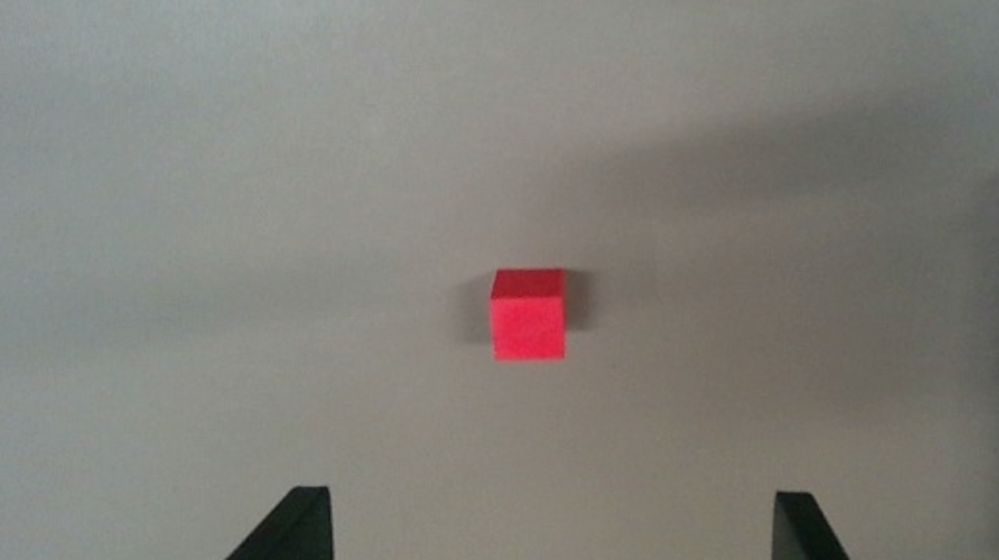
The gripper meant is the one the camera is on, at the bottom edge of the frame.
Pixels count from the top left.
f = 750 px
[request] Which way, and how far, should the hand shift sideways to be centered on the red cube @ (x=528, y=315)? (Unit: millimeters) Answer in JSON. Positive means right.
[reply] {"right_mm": -24}
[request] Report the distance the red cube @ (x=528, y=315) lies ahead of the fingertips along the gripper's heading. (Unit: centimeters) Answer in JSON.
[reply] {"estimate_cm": 18.8}
